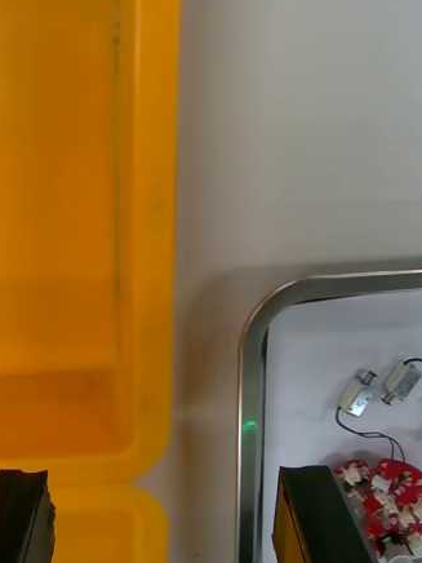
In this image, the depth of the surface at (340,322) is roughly 301 mm.
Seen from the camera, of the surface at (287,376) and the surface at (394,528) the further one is the surface at (394,528).
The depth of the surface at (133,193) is 184 mm.
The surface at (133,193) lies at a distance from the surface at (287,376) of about 167 mm.
